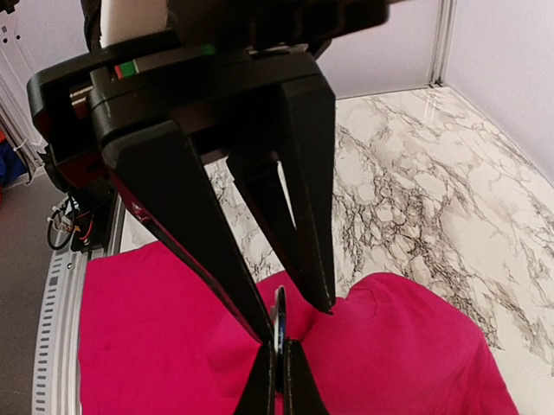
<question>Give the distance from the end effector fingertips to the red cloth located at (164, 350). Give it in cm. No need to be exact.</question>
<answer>About 24 centimetres straight-line.</answer>
